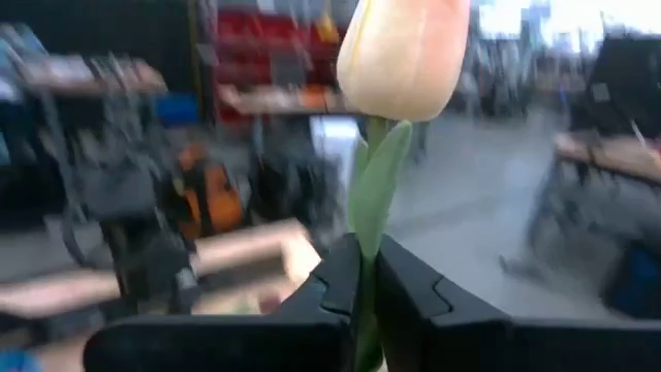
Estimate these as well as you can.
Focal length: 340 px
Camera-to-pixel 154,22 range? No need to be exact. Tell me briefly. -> Depth: 12 ft.
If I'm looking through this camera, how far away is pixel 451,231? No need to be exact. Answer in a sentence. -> The camera is 9 ft from pixel 451,231.
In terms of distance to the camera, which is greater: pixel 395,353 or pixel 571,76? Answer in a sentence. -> That's pixel 571,76.
